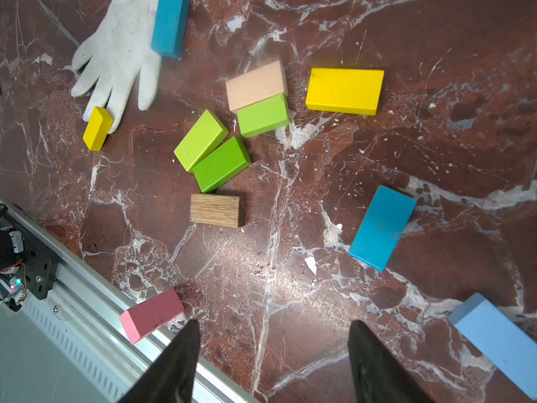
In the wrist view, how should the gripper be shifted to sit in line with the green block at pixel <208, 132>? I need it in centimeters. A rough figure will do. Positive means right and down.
[-7, -3]
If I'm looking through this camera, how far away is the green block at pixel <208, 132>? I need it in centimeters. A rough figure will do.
25
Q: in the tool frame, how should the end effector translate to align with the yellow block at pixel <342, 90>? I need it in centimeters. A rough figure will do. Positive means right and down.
[+6, -7]
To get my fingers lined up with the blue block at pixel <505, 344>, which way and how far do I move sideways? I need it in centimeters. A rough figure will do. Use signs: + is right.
+16
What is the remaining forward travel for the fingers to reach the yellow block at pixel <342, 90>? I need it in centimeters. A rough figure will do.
16
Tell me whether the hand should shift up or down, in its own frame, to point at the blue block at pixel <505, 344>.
down
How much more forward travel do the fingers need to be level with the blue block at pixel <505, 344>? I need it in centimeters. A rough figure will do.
4
